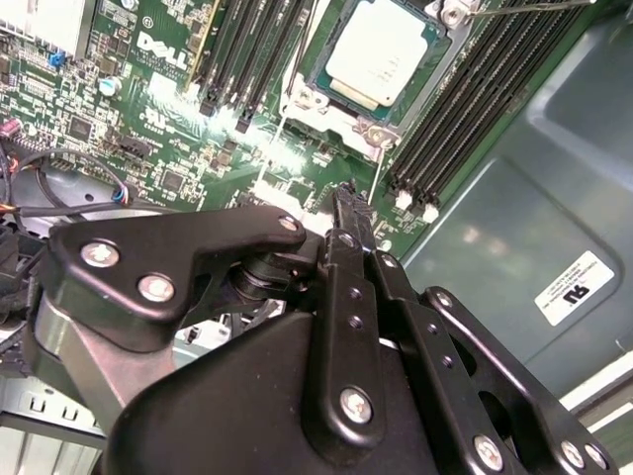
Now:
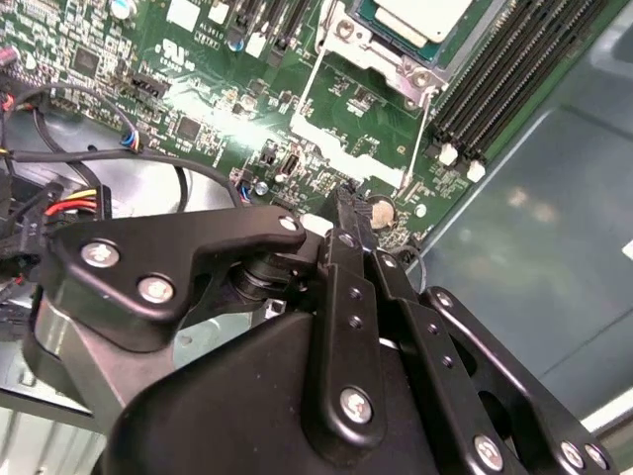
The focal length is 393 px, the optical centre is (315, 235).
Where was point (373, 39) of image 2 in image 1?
[330, 103]
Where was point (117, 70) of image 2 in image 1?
[107, 135]
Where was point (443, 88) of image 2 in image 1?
[397, 143]
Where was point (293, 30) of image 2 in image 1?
[259, 98]
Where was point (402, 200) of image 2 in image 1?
hidden
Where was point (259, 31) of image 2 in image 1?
[228, 102]
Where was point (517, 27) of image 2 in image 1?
[460, 89]
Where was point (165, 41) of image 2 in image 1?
[148, 109]
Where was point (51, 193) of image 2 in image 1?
hidden
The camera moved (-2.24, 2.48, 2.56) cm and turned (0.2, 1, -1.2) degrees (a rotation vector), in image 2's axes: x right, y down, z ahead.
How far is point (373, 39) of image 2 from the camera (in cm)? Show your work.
Match in image 1: (330, 103)
Lens distortion: small
Without the rotation = (330, 103) rotated by (-0.2, -1, 1.2) degrees = (326, 105)
Disparity in y = 105 - 39 = 66 px
Pixels from centre = 105 - 235 = -130 px
Depth = (focal length · move down - pixels from centre · move ahead) / disparity = (393 · 2.48 - (-130) · 2.56) / 66 = (974.64 - (-332.8)) / 66 = 1307.44 / 66 = 19.8 cm
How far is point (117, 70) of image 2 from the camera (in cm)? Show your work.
Match in image 1: (107, 135)
Lens distortion: small
Without the rotation = (107, 135) rotated by (-0.2, -1, 1.2) degrees = (100, 131)
Disparity in y = 131 - 70 = 61 px
Pixels from centre = 131 - 235 = -104 px
Depth = (focal length · move down - pixels from centre · move ahead) / disparity = (393 · 2.48 - (-104) · 2.56) / 61 = (974.64 - (-266.24)) / 61 = 1240.88 / 61 = 20.3 cm
